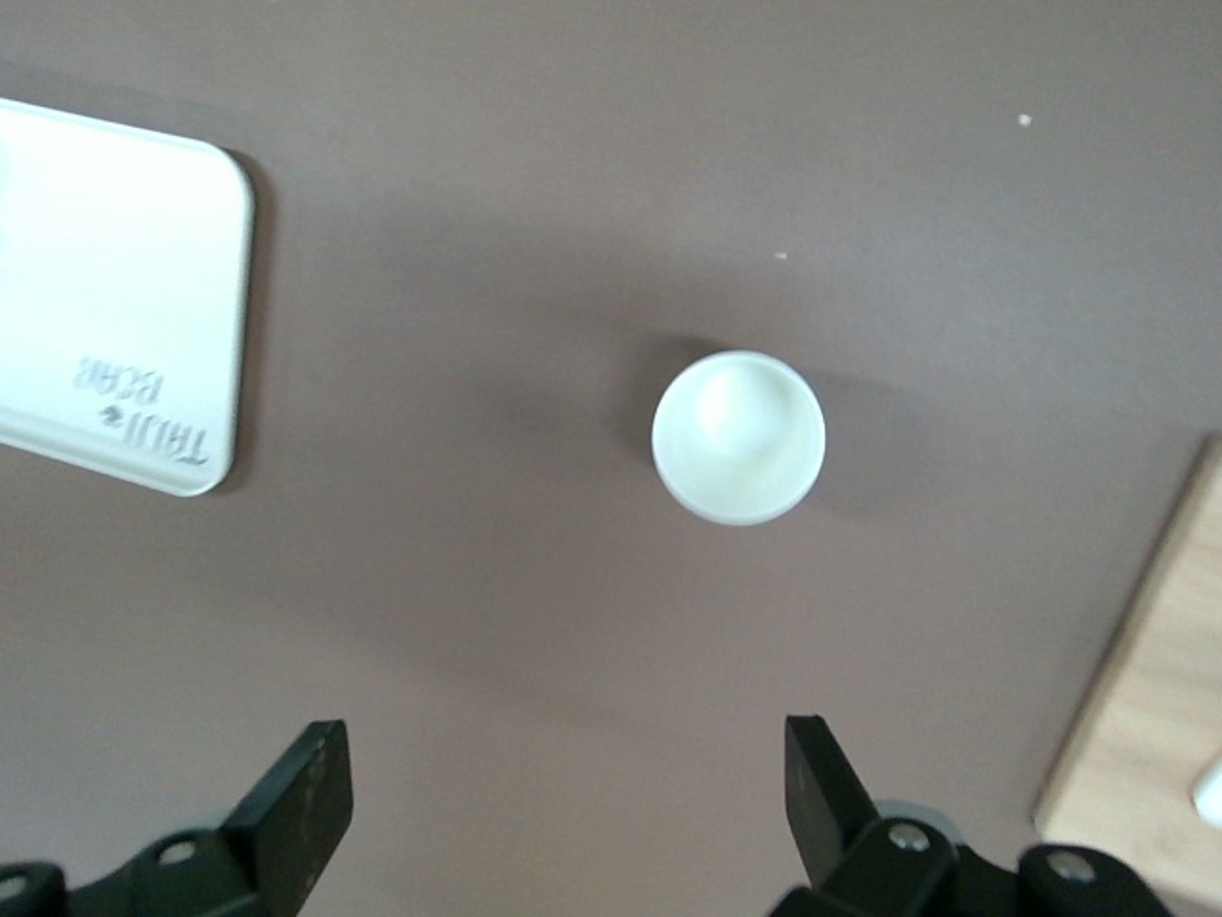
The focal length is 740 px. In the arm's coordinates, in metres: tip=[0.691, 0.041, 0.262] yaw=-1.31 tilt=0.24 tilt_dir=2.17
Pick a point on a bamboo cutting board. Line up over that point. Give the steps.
Bamboo cutting board: at (1142, 746)
Going straight down, the gripper lands at: (698, 477)
Gap right in the picture: about 0.237 m
Gap up in the picture: about -0.133 m
Picture right, in the arm's axes = (cos(yaw), sin(yaw)) = (cos(-1.31), sin(-1.31)) = (0.258, -0.966)
Picture up, in the arm's axes = (-sin(yaw), cos(yaw)) = (0.966, 0.258)
Move = gap right * picture right + gap up * picture up = 0.237 * (0.258, -0.966) + (-0.133) * (0.966, 0.258) = (-0.067, -0.263) m
New position = tip + move = (0.691, 0.041) + (-0.067, -0.263) = (0.624, -0.222) m
Distance to move = sqrt((-0.067)^2 + (-0.263)^2) = 0.271 m
Lined up to begin with (within 0.02 m)? 0.271 >= 0.02, so no
